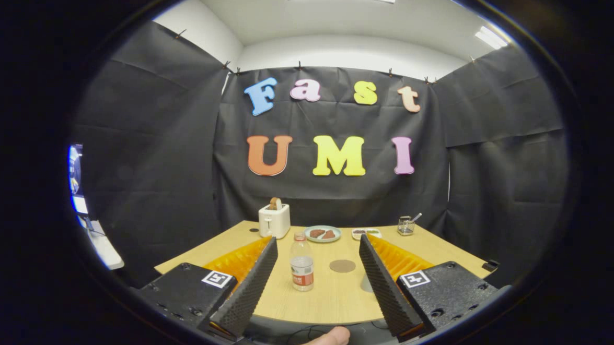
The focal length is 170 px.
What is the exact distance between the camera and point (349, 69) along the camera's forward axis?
1202 mm

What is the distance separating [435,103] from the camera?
111.4 centimetres

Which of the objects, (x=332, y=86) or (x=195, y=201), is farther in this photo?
(x=332, y=86)

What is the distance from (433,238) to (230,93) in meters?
1.791

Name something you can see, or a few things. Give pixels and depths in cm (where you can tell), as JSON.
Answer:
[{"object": "white toaster", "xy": [274, 220], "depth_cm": 78.9}, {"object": "small dish", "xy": [358, 234]}, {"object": "wire holder", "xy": [406, 225]}, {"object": "wooden table", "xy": [323, 302]}, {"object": "round brown coaster", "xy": [342, 265], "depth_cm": 51.9}, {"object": "clear plastic bottle", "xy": [302, 262]}]

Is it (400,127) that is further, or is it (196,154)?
(400,127)

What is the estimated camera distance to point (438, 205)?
1.021 m

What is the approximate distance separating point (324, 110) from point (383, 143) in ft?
1.653

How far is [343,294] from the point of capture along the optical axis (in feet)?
1.139

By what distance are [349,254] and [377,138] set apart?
0.907 meters

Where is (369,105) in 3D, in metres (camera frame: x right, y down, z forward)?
(0.469, -0.592, 1.161)

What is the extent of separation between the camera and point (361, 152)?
1120mm

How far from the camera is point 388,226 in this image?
90.2 centimetres

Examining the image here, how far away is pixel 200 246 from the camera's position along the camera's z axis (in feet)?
1.989

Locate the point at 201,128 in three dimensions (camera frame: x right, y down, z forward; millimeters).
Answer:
(-727, -346, 981)

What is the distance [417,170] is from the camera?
1.082 m

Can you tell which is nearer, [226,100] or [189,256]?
[189,256]

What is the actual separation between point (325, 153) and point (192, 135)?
909mm
